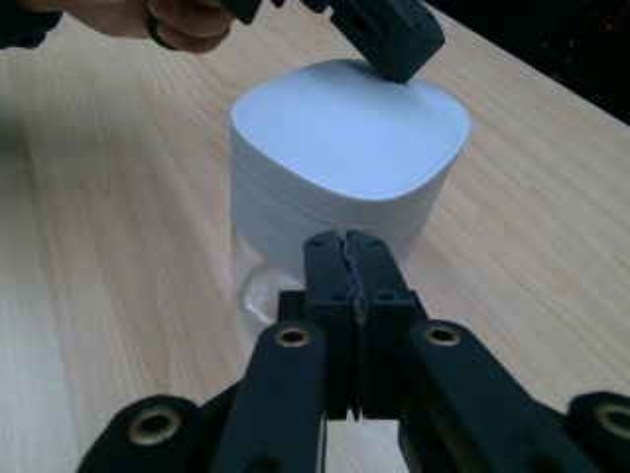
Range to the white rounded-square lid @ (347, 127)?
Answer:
152mm
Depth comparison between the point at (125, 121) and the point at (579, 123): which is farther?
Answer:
the point at (579, 123)
